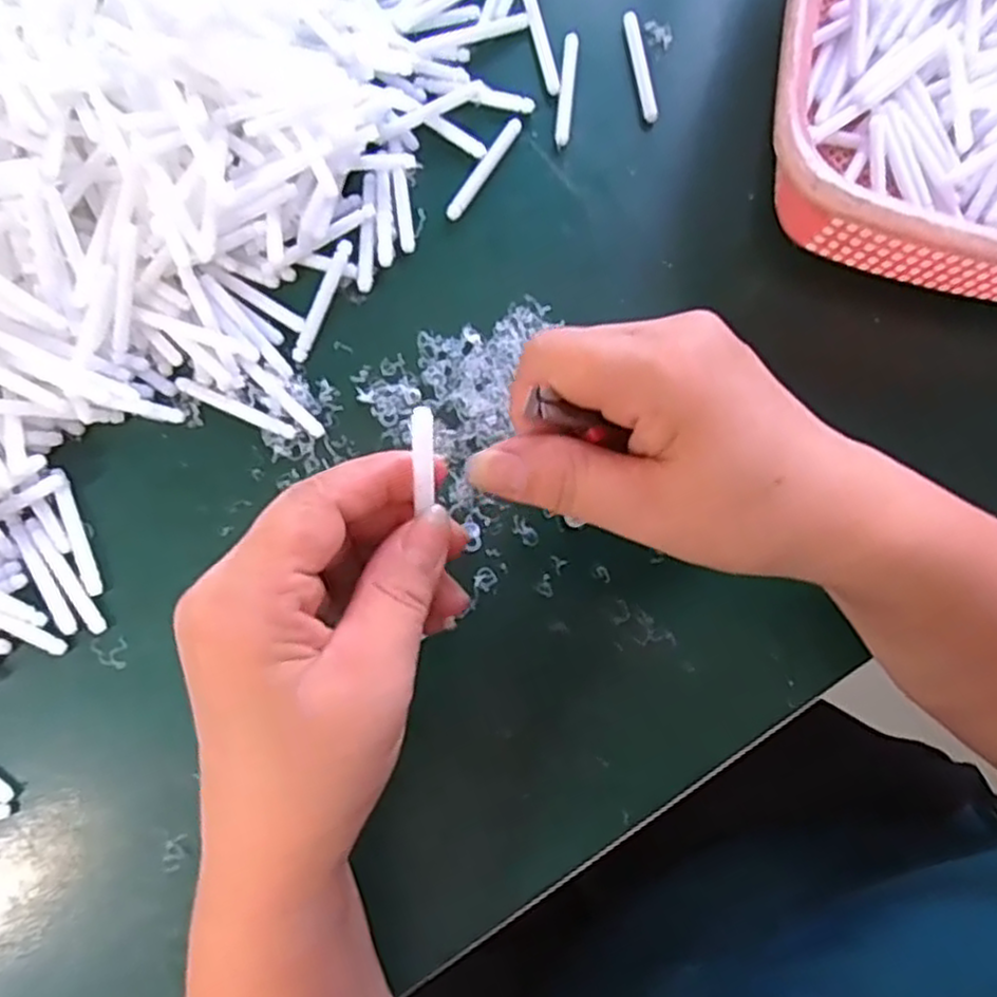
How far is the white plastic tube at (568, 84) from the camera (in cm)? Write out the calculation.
Edges: (572, 32), (560, 149)
Actual size ≈ 5.8 cm
Size in the image = √((572 - 560)² + (149 - 32)²) = 118 px
Focal length ≈ 760 px
Distance = focal length × actual size / size in the image = 760 × 5.8 / 118 = 37.4 cm
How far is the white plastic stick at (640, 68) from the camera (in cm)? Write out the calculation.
Edges: (628, 11), (652, 124)
Actual size ≈ 5.7 cm
Size in the image = √((652 - 628)² + (124 - 11)²) = 116 px
Distance = focal length × actual size / size in the image = 760 × 5.7 / 116 = 37.3 cm
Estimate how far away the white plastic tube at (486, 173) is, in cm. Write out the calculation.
Edges: (520, 119), (448, 220)
Actual size ≈ 5.9 cm
Size in the image = √((520 - 448)² + (220 - 119)²) = 124 px
Distance = focal length × actual size / size in the image = 760 × 5.9 / 124 = 36.2 cm
